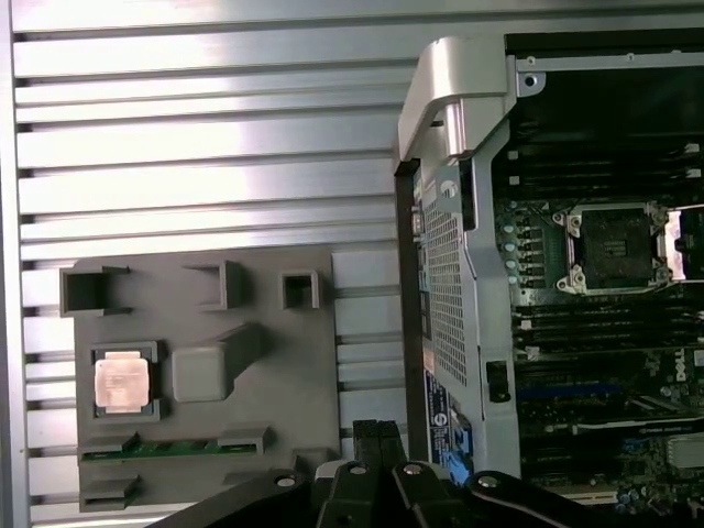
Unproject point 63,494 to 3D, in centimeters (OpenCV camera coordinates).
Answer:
(-24.3, 19.2, 36.6)

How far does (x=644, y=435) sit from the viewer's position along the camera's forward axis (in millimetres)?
289

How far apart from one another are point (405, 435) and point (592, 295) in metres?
0.195

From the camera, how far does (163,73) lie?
379 millimetres

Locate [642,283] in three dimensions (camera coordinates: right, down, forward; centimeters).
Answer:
(24.3, 1.2, 35.8)

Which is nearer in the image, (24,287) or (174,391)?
(174,391)

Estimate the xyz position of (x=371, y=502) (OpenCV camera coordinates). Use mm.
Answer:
(5, 50, 92)

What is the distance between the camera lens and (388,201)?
0.379 m

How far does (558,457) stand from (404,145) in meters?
0.278

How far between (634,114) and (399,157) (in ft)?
0.539

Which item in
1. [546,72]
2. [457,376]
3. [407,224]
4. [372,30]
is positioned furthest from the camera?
[372,30]

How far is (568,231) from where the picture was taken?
1.167ft

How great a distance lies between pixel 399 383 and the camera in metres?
0.375

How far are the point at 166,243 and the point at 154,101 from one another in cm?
12.5

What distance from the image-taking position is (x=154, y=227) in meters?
0.375

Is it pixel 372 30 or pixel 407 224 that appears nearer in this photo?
pixel 407 224

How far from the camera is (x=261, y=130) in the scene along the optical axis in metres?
0.379

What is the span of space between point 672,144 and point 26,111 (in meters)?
0.551

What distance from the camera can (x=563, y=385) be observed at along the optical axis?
354 mm

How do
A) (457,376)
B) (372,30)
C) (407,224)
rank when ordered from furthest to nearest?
1. (372,30)
2. (407,224)
3. (457,376)

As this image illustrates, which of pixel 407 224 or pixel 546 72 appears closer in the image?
pixel 546 72

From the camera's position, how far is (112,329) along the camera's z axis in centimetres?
36.5

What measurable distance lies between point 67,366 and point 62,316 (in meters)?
0.070
